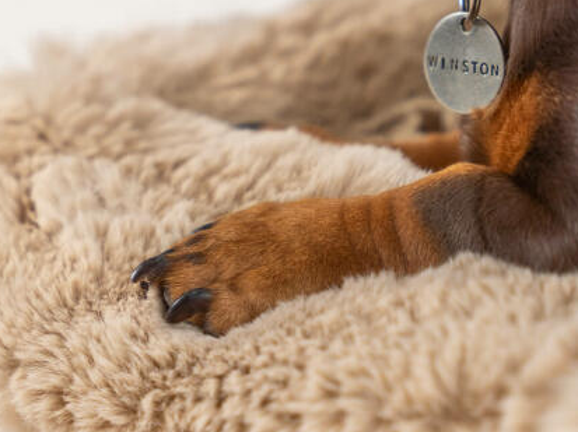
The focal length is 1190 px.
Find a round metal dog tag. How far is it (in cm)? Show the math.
Pixel: (463, 63)
Edges: (459, 13), (469, 111)
Size in pixels = √((469 − 459)² + (111 − 13)²) = 99 px
Physical size ≈ 2.4 cm
Depth = focal length × physical size ÷ size in pixels = 1190 × 2.4 ÷ 99 = 28.8 cm
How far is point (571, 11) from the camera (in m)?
0.261
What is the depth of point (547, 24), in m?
0.266
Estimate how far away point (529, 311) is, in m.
0.237
